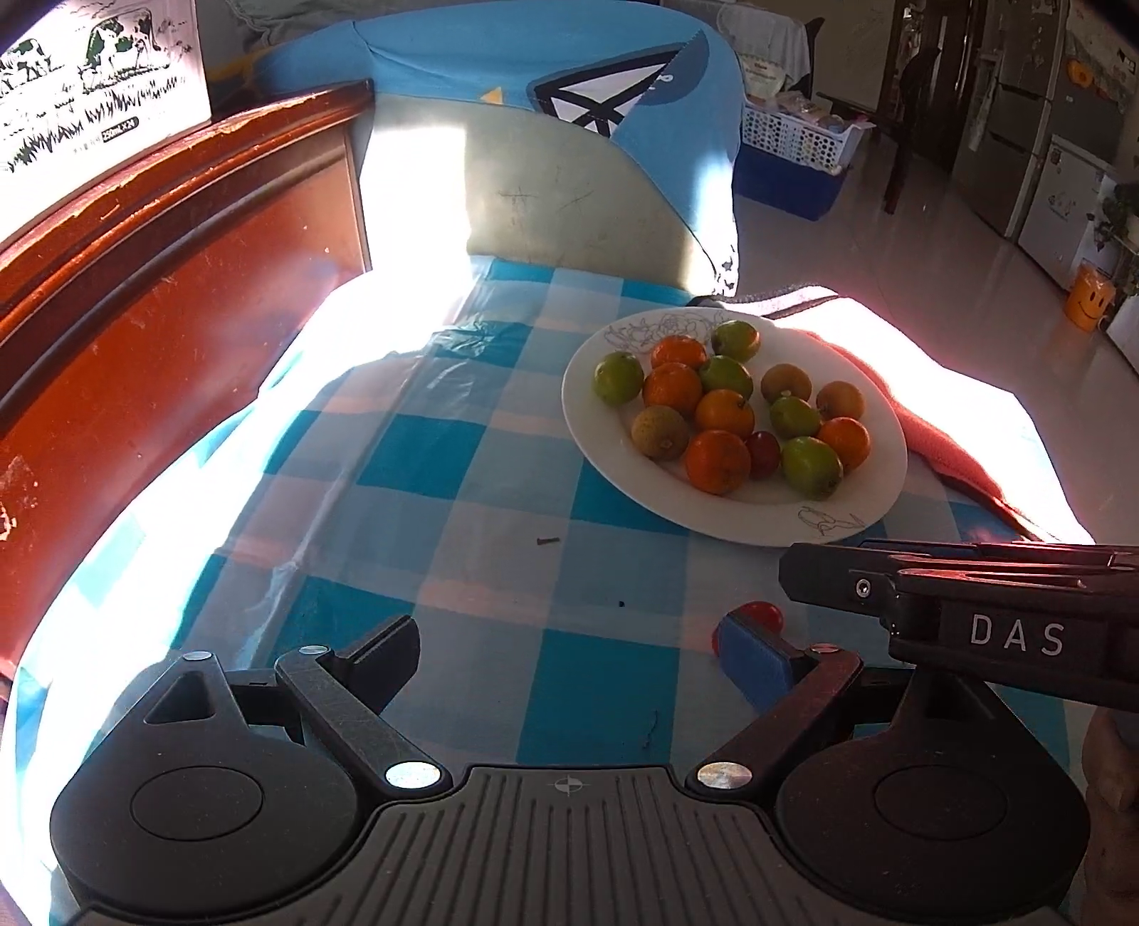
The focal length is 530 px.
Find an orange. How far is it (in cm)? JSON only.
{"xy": [717, 461], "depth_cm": 24.0}
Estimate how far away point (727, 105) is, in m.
0.299
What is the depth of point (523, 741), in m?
0.181
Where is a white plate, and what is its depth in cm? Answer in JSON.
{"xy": [765, 512], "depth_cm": 24.0}
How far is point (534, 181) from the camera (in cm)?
36.8
